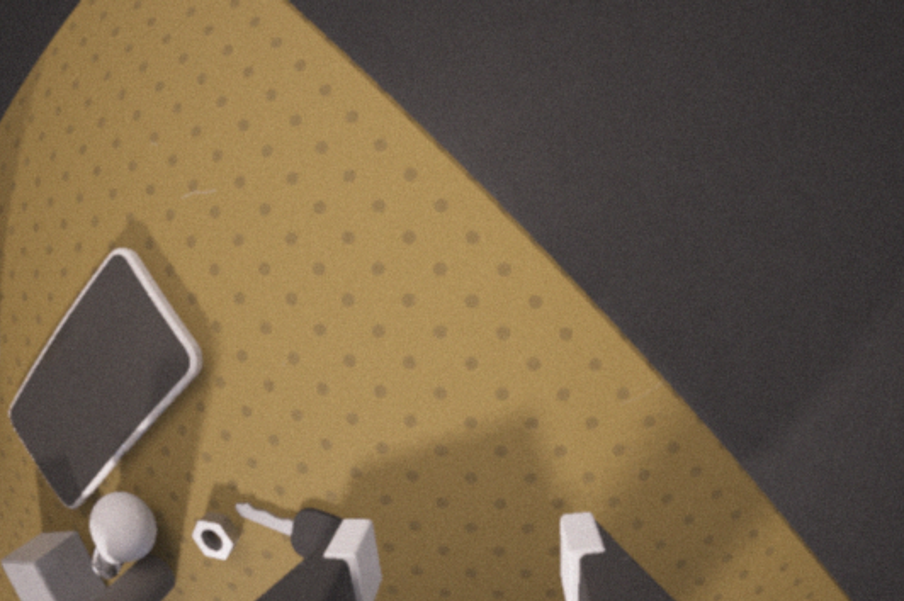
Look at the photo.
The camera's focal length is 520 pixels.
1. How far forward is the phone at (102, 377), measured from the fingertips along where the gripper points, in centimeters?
Around 8.4 centimeters to go.
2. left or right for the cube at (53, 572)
Left, that's it.
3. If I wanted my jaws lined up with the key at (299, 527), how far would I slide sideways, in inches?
From here, 3.2 inches left.
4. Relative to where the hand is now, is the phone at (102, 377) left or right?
Looks like left.
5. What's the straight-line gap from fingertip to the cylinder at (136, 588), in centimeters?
About 19.9 centimeters straight-line.
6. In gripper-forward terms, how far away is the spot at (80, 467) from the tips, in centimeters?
Around 8.4 centimeters to go.
